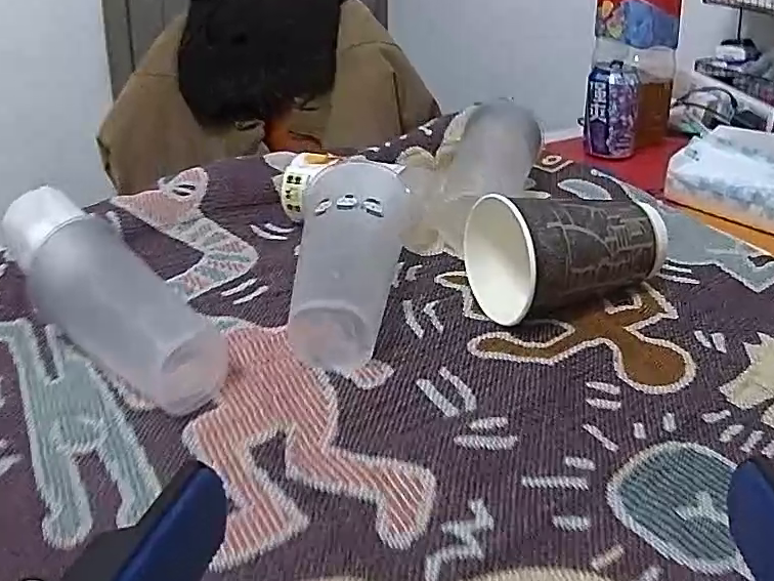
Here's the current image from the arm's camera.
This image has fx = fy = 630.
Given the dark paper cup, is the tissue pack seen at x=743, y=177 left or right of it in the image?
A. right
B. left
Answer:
A. right
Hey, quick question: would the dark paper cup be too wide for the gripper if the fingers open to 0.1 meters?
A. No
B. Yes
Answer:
A. No
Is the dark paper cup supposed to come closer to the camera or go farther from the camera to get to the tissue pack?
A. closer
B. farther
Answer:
B. farther
